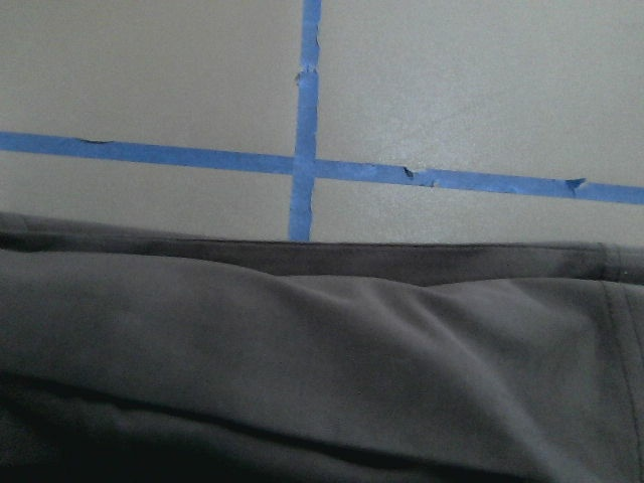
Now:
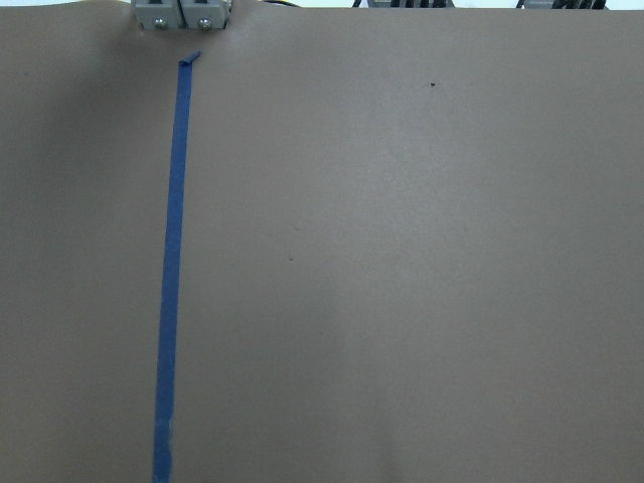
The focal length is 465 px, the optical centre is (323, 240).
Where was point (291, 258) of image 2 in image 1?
out of view
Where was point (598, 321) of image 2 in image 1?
out of view
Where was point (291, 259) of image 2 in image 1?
out of view
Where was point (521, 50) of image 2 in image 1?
out of view
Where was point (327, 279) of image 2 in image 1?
out of view
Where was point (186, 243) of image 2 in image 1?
out of view
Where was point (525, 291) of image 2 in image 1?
out of view
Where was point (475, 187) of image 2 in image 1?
out of view
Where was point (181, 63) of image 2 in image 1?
out of view
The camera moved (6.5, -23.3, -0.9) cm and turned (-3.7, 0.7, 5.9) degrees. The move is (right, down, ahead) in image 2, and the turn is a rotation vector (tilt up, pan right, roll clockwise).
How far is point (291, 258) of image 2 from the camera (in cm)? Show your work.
Match in image 1: out of view, so can't triangulate
Estimated depth ≈ 29.7 cm
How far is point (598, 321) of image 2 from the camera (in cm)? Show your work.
Match in image 1: out of view, so can't triangulate
Estimated depth ≈ 29.4 cm
